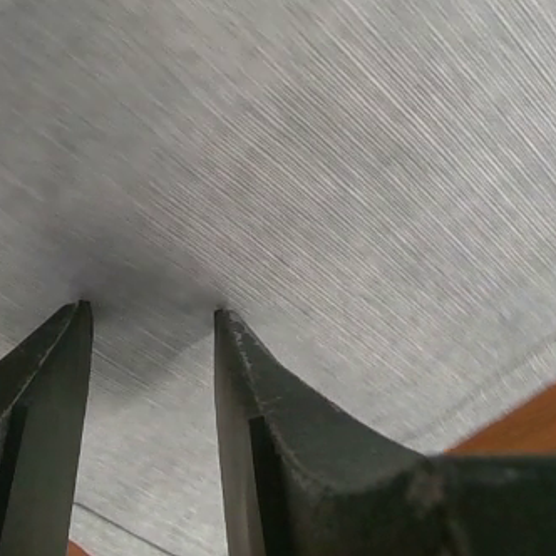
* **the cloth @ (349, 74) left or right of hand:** Right
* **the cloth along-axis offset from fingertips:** 0.027 m
